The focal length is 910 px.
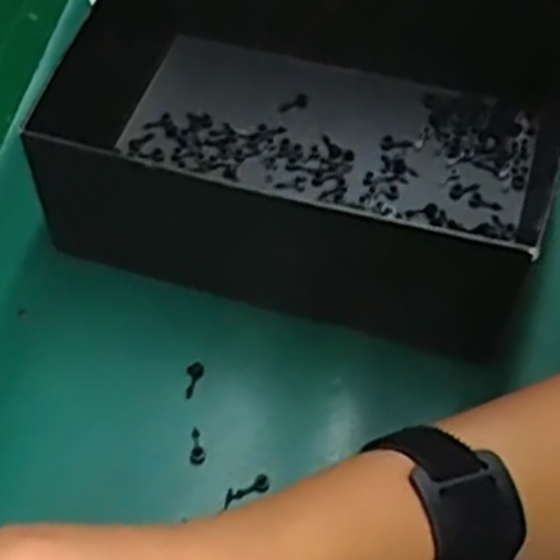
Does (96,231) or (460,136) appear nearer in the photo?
(96,231)

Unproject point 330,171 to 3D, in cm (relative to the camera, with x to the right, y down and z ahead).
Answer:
(2.8, -6.0, 51.2)

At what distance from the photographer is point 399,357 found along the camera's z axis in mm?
437

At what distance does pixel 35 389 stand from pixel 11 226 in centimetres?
10.2

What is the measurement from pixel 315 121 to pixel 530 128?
0.122 meters

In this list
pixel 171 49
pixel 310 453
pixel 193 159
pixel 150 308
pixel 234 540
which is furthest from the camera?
pixel 171 49

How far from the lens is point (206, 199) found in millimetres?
404

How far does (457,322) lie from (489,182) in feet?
0.400

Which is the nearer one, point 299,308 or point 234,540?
point 234,540

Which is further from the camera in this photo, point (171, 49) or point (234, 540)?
point (171, 49)

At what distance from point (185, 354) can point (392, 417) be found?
0.103m

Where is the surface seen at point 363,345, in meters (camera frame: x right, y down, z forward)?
(0.040, 0.032, 0.437)

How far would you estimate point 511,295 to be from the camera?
391mm

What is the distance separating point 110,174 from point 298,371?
0.127 m

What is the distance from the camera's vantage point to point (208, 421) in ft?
1.364

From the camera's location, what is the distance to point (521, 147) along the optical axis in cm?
52.5

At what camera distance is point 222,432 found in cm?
41.3

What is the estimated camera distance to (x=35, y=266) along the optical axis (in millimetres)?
462

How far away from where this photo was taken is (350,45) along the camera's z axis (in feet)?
1.745

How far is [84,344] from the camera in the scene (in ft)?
1.445

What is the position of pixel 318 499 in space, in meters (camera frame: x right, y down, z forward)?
(0.013, 0.073, 0.300)

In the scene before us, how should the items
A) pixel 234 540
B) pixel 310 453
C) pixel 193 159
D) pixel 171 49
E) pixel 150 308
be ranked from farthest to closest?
pixel 171 49
pixel 193 159
pixel 150 308
pixel 310 453
pixel 234 540

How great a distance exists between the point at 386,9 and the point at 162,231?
181mm
